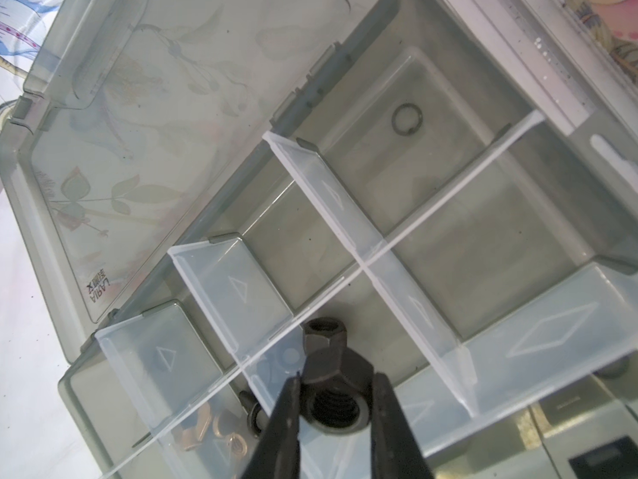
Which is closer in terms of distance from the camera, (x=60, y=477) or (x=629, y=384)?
(x=629, y=384)

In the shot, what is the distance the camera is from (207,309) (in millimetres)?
137

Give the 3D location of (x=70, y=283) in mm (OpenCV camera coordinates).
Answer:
(-194, 32, 238)

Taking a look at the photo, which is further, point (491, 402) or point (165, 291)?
point (165, 291)

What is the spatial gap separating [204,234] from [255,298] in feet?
0.14

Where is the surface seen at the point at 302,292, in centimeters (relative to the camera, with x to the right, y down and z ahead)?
(-1.0, 3.0, 18.2)

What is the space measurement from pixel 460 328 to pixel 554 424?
6.0 centimetres

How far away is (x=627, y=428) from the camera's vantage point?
12.1 centimetres

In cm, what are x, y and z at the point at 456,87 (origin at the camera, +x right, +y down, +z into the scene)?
(6.7, -7.0, 13.5)

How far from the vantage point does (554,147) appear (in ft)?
0.31

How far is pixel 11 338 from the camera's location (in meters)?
0.32

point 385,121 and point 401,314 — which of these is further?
point 385,121

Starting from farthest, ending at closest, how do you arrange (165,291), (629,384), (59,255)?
(59,255)
(165,291)
(629,384)

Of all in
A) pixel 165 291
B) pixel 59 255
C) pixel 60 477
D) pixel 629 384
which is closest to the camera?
pixel 629 384

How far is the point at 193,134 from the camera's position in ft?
0.64

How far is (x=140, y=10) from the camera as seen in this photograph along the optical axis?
198mm

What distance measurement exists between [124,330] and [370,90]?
19.0 cm

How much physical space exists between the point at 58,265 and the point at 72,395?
97 mm

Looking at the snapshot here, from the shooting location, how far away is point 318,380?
0.09 meters

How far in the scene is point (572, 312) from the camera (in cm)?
10.8

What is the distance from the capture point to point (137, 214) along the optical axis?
217 millimetres

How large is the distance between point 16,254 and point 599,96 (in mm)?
484

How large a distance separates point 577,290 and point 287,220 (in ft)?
0.48
